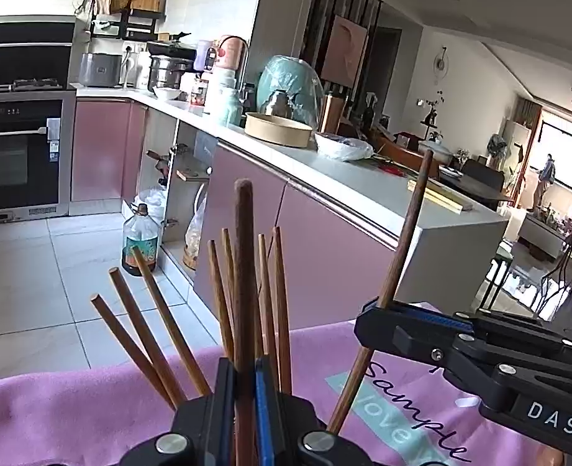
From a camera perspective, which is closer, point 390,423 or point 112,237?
point 390,423

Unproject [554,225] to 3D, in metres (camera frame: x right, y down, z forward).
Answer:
(3.419, -0.186, 3.962)

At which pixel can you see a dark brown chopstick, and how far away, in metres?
[243,304], 0.118 metres

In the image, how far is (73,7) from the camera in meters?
1.927

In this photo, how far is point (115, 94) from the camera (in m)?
1.903

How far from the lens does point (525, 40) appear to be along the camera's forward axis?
3146 millimetres

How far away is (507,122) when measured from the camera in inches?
217.17

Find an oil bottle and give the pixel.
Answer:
(143, 242)

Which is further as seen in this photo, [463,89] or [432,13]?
[463,89]

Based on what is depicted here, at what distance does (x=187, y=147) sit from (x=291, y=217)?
2.687ft

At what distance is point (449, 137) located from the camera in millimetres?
4915

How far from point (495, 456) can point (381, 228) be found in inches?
21.00

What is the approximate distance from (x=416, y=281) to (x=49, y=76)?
7.714 feet

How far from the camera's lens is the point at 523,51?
331.0 cm

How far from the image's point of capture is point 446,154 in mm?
2216

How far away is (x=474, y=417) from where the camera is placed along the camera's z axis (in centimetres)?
39.2

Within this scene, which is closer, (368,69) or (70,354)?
(70,354)

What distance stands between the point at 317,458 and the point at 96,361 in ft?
4.464

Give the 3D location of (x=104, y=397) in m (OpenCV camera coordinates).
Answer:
(-0.159, 0.144, 0.288)
